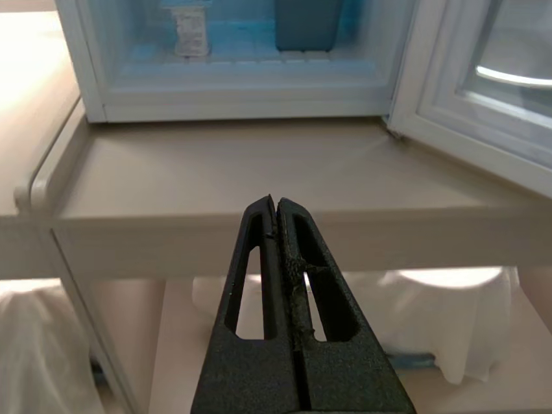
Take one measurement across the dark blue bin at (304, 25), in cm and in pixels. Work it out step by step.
Physical size ≈ 7.6 cm
Opposite edges: (276, 25), (338, 25)
Size in pixels = 338 - 276 = 62 px
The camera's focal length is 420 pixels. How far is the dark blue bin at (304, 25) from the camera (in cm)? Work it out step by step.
Depth = focal length * physical size / size in pixels = 420 * 7.6 / 62 = 51.5 cm
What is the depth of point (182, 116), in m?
0.497
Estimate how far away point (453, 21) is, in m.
0.374
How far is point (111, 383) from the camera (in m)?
0.641
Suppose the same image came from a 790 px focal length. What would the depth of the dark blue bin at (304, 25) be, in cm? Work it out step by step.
Depth = focal length * physical size / size in pixels = 790 * 7.6 / 62 = 96.8 cm
